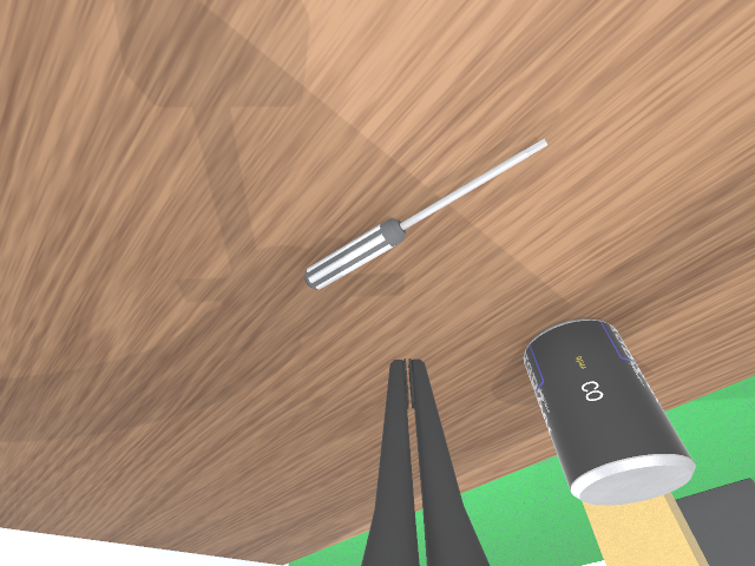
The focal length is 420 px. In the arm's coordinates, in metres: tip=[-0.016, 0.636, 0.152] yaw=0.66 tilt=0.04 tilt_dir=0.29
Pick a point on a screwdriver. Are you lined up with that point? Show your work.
Screwdriver: pixel (394, 231)
Where the gripper would land: (382, 169)
Error right in the image ≈ 0.005 m
Error up in the image ≈ -0.031 m
Image right, in the arm's axes = (cos(yaw), sin(yaw)) = (cos(0.66), sin(0.66)) = (0.790, 0.613)
Image up, in the arm's axes = (-sin(yaw), cos(yaw)) = (-0.613, 0.790)
Move = error right · image right + error up · image up = 0.005 · (0.790, 0.613) + (-0.031) · (-0.613, 0.790) = (0.023, -0.021) m
Target = tip + move = (-0.016, 0.636) + (0.023, -0.021) = (0.007, 0.615) m
Length of the move = √(0.023² + (-0.021)²) = 0.031 m
Lined up (within 0.02 m)? 0.031 ≥ 0.02, so no
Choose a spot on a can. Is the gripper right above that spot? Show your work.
Can: pixel (604, 416)
Where the gripper would land: (382, 169)
Error right in the image ≈ 0.133 m
Error up in the image ≈ -0.131 m
Image right, in the arm's axes = (cos(yaw), sin(yaw)) = (cos(0.66), sin(0.66)) = (0.790, 0.613)
Image up, in the arm's axes = (-sin(yaw), cos(yaw)) = (-0.613, 0.790)
Move = error right · image right + error up · image up = 0.133 · (0.790, 0.613) + (-0.131) · (-0.613, 0.790) = (0.185, -0.022) m
Target = tip + move = (-0.016, 0.636) + (0.185, -0.022) = (0.169, 0.614) m
Length of the move = √(0.185² + (-0.022)²) = 0.186 m
Lined up (within 0.02 m)? 0.186 ≥ 0.02, so no
